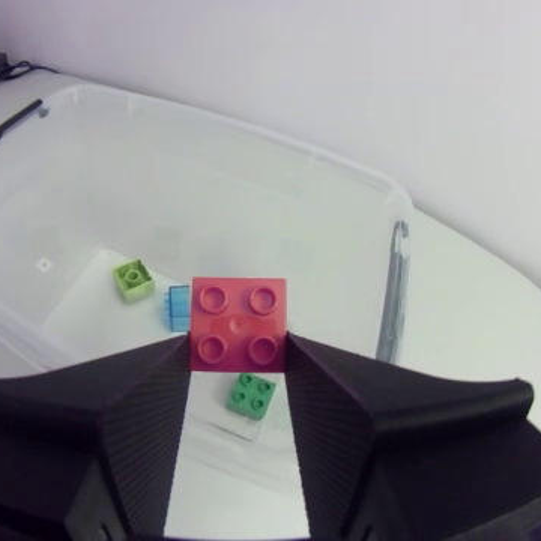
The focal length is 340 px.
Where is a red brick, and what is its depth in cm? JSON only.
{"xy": [239, 319], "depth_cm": 10.4}
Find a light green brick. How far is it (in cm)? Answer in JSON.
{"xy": [132, 278], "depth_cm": 32.2}
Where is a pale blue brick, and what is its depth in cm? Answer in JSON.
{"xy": [176, 305], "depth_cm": 29.3}
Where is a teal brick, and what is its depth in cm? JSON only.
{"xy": [254, 394], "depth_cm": 26.0}
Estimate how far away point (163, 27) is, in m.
0.48
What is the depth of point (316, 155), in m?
0.21
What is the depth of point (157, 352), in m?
0.08
